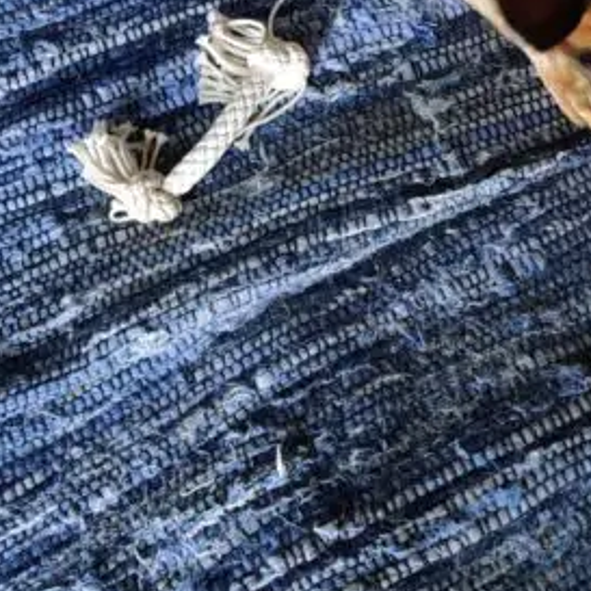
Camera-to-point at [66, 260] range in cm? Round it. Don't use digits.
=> one hundred twenty-two centimetres
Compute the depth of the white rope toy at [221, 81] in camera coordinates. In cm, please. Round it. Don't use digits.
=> one hundred twenty-six centimetres
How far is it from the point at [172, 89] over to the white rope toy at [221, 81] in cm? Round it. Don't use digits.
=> three centimetres
